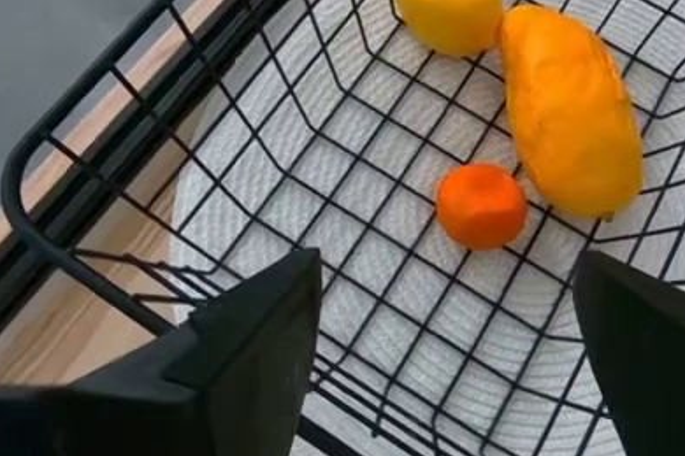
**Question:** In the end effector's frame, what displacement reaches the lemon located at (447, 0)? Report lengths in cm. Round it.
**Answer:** The hand-frame displacement from the fingertips to the lemon located at (447, 0) is 1 centimeter to the right, 4 centimeters up and 22 centimeters forward.

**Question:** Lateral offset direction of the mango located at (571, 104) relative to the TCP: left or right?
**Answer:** The answer is right.

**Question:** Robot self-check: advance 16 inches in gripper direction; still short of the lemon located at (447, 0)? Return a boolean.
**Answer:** False

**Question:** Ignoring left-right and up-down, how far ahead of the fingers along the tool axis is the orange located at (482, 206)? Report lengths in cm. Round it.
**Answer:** Approximately 15 centimeters.

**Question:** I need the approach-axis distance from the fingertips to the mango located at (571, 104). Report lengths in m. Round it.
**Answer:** The mango located at (571, 104): 0.16 meters.

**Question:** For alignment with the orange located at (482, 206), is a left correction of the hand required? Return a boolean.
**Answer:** False

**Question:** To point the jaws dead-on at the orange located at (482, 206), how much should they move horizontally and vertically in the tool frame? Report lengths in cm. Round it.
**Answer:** The gripper should go 2 centimeters to the right and 5 centimeters down.

